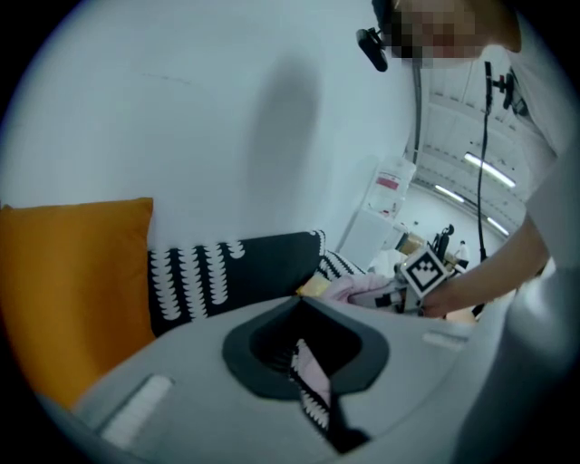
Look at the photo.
<question>Tell me whether the spot at (310,204) is closer to the camera than the cloth near (353,289). Yes or no?</question>
<answer>no</answer>
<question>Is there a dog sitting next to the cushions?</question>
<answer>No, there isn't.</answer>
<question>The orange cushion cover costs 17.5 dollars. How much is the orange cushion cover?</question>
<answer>It costs 17.5 dollars.</answer>
<question>Work out how far the spot at (353,116) is from the cloth near (353,289). I need it in inches. Roughly is fine. Digits only.</question>
<answer>29</answer>
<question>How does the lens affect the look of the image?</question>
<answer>Fisheye distortion with dark corners.</answer>
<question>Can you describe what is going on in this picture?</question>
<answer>A fisheye view shows a person in a light short-sleeved top leaning in from the right, with an arm reaching toward a device that carries a black-and-white square marker. On the left, an orange cushion and black-and-white patterned cushions rest against a plain pale wall. A gripper is in the foreground, and ceiling lights and assorted items can be seen in the background.</answer>
